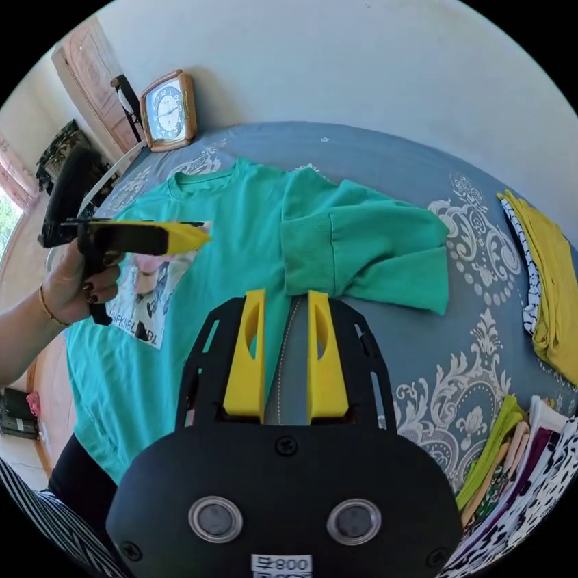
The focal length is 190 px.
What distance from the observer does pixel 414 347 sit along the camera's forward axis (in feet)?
0.627

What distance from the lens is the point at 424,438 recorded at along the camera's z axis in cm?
14.2

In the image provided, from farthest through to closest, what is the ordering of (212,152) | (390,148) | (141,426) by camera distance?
(212,152), (390,148), (141,426)

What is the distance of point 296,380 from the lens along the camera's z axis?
203 millimetres

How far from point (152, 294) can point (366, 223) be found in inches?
13.88

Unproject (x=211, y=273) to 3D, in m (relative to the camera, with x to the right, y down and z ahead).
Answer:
(-0.118, -0.024, 0.274)

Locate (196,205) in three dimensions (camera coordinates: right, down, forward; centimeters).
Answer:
(-19.4, -17.8, 35.7)

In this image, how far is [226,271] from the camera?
272 mm

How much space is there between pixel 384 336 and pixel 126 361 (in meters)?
0.391

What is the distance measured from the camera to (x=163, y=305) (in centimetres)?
26.7

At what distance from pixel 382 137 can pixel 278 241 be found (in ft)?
1.431

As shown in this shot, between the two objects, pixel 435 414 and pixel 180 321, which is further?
pixel 180 321

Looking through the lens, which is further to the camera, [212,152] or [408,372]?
[212,152]

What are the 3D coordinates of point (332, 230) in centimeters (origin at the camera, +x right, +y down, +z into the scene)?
(5.2, -7.1, 22.5)

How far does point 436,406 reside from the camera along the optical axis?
0.507 feet

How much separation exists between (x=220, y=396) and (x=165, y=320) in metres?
0.254

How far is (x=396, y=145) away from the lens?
14.23 inches

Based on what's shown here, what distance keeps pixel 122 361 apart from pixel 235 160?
509 millimetres

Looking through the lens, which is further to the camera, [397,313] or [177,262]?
[177,262]

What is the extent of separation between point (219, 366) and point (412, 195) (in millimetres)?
394

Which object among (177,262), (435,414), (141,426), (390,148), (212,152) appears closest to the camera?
(435,414)

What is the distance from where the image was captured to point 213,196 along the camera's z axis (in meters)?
0.358

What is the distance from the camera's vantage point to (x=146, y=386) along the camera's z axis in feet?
0.705
